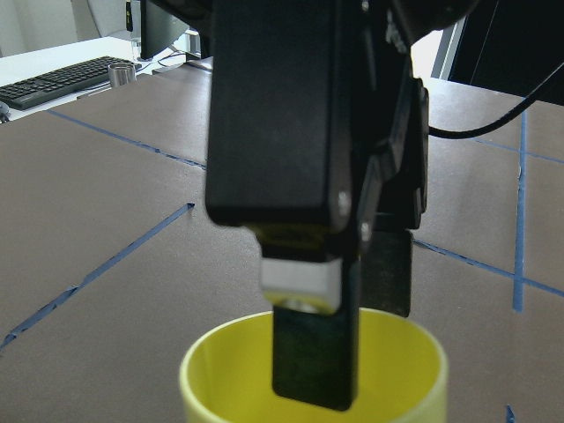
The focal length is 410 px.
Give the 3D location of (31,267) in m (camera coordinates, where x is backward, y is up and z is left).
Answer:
(-0.420, -0.055, 0.258)

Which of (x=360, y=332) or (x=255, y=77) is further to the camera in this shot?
(x=360, y=332)

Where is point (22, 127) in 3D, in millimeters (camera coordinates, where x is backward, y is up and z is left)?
(-680, 144, 432)

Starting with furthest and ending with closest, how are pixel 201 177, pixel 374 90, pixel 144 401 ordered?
pixel 201 177
pixel 144 401
pixel 374 90

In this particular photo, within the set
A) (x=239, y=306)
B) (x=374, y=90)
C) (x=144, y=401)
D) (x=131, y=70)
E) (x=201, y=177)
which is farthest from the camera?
(x=131, y=70)

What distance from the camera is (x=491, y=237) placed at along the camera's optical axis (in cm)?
53.3

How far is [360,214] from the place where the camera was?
0.114m

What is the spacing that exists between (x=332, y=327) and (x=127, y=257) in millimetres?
378

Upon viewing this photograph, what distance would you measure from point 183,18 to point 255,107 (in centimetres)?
9.0

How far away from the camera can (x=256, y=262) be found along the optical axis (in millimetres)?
456

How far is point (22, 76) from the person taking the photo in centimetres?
109.4

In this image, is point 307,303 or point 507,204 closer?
point 307,303

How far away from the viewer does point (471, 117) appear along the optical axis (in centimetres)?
90.6

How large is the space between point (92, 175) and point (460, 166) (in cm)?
58.5

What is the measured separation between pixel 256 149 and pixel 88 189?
0.514 metres

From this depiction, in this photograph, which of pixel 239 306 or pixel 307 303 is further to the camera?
pixel 239 306

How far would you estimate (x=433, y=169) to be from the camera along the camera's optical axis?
0.677 metres

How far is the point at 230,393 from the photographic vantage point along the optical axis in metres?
0.145

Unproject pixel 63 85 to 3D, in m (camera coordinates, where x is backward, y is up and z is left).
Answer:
(-1.041, 0.328, 0.559)

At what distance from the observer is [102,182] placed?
563 millimetres

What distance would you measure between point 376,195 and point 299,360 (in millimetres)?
54

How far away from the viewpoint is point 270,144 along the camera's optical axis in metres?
0.100

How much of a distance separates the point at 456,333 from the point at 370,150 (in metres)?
0.338
